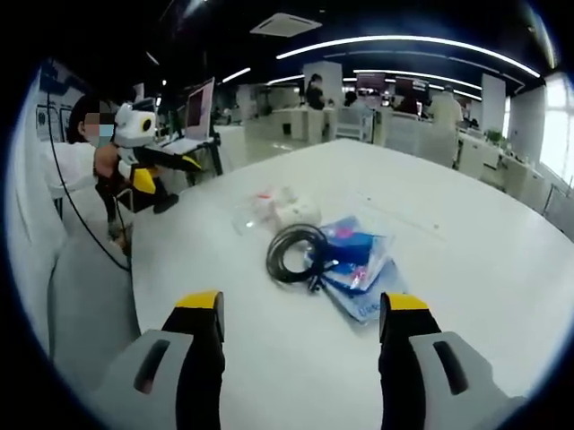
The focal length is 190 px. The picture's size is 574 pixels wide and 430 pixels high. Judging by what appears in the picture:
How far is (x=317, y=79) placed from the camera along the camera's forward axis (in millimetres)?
3090

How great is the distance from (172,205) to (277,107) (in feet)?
17.231

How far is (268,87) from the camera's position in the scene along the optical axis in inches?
182.35

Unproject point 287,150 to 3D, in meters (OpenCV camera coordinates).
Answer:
(-0.189, -1.167, 3.638)

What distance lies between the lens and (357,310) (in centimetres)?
21.7

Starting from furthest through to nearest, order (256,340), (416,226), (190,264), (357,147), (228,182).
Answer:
(357,147), (228,182), (416,226), (190,264), (256,340)

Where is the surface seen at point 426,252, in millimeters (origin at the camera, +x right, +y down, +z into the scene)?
(259, 85, 310)

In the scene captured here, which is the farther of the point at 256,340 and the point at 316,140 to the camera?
the point at 316,140

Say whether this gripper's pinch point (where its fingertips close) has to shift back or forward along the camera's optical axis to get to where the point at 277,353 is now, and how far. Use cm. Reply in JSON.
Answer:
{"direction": "forward", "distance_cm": 6.2}

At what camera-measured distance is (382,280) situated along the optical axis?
0.263m

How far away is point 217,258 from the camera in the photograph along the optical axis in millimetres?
339

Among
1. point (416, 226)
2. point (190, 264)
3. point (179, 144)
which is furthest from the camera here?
point (179, 144)

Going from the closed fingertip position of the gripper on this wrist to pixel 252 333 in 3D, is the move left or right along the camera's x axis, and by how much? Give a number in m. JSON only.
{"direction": "left", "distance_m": 0.072}

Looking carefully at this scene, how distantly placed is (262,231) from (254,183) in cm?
26.5

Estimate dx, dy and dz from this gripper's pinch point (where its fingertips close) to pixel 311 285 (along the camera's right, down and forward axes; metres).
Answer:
(0.010, 0.057, 0.140)

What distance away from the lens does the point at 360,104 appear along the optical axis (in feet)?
8.828

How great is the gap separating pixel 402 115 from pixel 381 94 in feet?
3.822

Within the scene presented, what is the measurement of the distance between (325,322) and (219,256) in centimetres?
23.2

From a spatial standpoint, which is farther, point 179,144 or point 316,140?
point 316,140

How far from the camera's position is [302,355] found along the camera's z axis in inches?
7.36

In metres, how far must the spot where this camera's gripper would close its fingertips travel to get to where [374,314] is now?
0.142

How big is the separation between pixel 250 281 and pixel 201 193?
419 mm

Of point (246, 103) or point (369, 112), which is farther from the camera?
point (246, 103)

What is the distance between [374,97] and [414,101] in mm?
890

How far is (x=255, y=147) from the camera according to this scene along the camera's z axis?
4039 millimetres

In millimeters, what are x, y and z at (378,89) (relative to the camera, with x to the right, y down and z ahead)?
(1455, -2173, 2685)

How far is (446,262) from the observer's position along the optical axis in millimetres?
277
